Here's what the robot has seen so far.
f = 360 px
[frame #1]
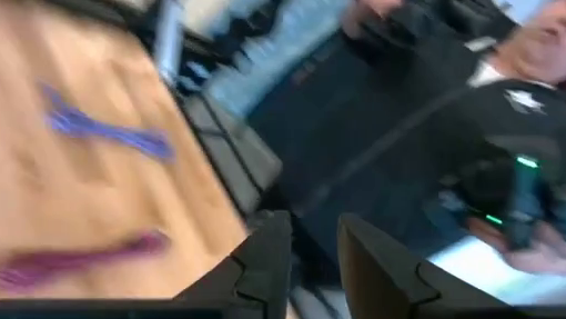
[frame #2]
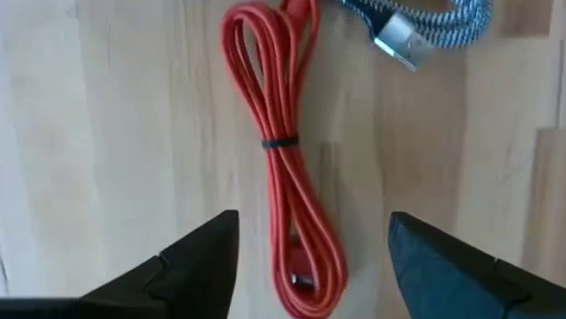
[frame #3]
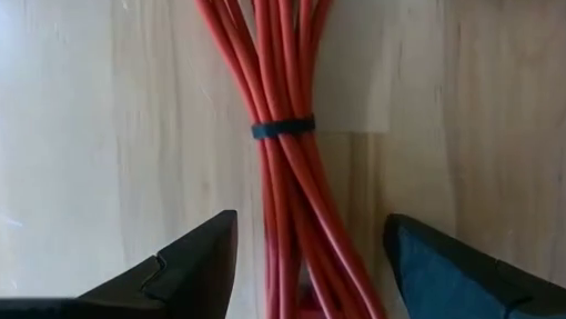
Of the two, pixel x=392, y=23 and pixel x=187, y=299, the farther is pixel x=392, y=23.
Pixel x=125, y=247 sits 0.123 metres from the camera.
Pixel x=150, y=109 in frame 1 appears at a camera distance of 0.558 metres.
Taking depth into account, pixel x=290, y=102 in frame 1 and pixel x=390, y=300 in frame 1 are 2.398 metres apart.
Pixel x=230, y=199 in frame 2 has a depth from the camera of 0.190 metres.
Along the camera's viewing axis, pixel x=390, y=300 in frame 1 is 0.065 metres out.
